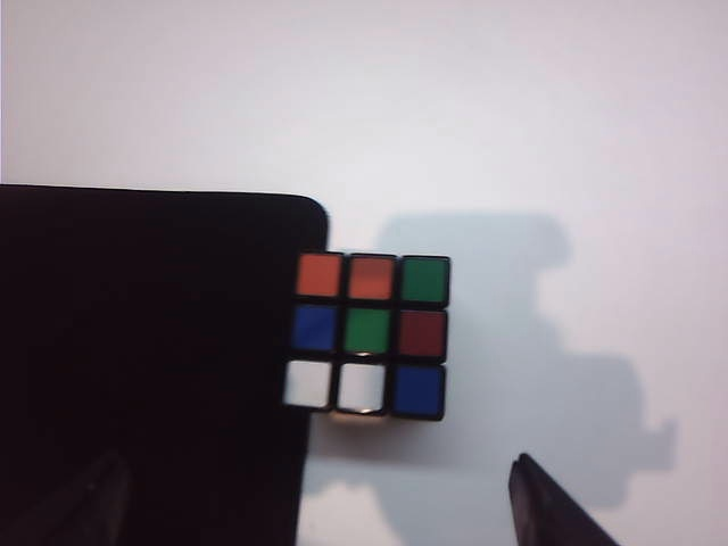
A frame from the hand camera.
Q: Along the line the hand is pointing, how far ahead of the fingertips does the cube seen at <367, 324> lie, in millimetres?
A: 87mm in the pointing direction.
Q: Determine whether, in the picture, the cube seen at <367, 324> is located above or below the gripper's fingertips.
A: In the picture, the cube seen at <367, 324> is above the gripper's fingertips.
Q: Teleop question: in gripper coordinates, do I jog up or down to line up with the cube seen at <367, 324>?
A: It's down.
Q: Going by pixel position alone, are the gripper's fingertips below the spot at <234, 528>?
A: No.
